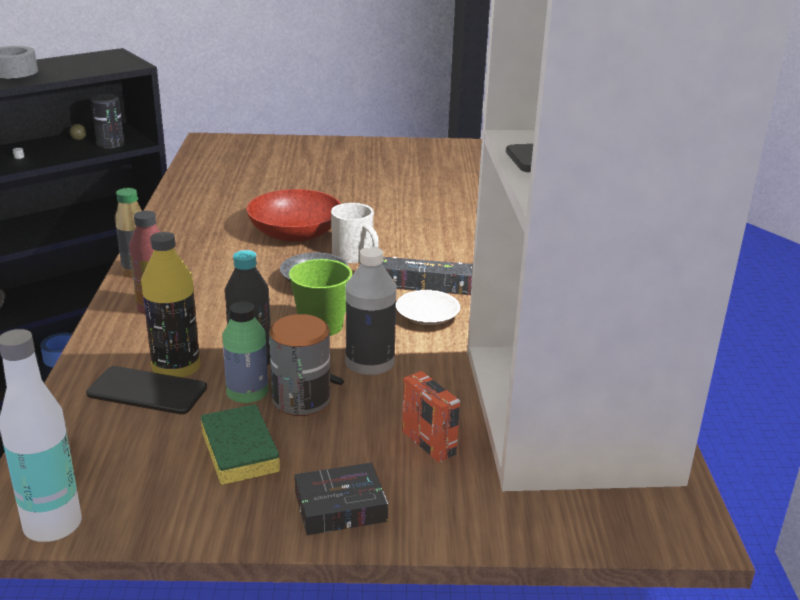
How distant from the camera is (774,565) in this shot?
224.9cm

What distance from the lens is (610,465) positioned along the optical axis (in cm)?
105.9

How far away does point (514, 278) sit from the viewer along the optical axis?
1.255 metres

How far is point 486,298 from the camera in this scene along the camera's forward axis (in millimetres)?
1267

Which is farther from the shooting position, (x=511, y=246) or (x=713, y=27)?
(x=511, y=246)

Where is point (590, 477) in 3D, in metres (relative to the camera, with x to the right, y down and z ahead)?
(0.216, 0.202, 1.065)

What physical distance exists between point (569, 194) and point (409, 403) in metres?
0.356

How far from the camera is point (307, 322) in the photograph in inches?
45.97

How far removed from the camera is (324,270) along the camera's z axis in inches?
54.11

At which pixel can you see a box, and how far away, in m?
(430, 416), 1.093 m

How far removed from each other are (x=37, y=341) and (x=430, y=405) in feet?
6.077

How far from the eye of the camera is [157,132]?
2347mm

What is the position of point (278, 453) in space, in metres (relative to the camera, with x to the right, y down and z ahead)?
(-0.139, 0.176, 1.073)

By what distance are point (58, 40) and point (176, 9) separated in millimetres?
448

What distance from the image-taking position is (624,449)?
3.442 feet

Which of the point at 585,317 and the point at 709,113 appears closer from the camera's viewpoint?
the point at 709,113

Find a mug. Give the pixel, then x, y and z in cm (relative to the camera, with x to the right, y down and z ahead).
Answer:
(352,231), at (-7.7, -11.2, 152.9)

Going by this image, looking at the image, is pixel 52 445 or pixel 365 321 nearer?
pixel 52 445

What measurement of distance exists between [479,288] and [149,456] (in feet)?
1.556
